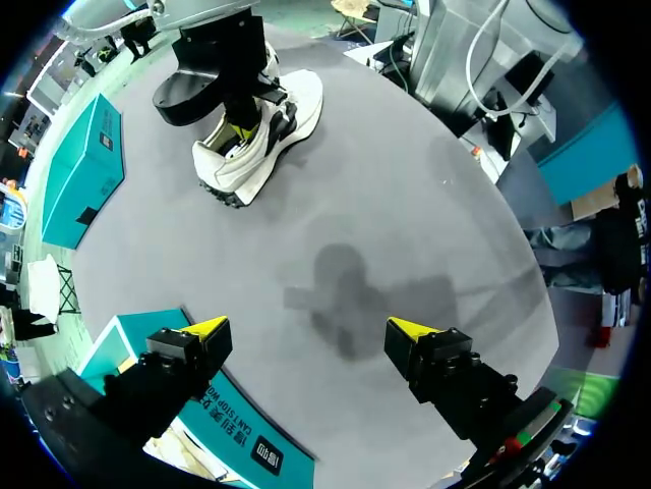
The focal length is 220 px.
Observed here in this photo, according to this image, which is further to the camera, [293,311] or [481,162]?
[481,162]

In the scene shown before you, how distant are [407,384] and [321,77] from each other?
60.9cm

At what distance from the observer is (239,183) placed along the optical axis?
0.909 feet

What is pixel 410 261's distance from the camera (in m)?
0.299

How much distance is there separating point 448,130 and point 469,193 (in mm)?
143

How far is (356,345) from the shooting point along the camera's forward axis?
0.280 metres

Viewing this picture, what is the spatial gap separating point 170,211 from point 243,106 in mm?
240

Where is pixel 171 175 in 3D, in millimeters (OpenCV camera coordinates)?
(-288, -134, 334)

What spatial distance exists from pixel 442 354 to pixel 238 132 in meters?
0.323

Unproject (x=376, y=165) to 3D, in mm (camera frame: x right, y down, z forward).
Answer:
(95, -128, 327)

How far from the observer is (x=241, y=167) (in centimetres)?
26.1

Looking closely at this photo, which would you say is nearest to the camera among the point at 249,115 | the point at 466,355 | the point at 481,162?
the point at 466,355

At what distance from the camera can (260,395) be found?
0.265 meters

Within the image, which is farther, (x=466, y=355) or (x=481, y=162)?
(x=481, y=162)

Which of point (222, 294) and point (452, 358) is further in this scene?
point (222, 294)

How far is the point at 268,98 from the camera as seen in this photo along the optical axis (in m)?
0.170

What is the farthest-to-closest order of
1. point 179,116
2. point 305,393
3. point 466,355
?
point 305,393 → point 179,116 → point 466,355

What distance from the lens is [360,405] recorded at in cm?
26.1

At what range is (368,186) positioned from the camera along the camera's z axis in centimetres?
32.1

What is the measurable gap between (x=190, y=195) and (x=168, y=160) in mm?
123

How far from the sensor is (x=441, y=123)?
34.6 centimetres

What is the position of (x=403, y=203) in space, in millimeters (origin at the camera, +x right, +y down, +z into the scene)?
(132, -64, 315)

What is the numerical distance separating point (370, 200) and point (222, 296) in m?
0.268
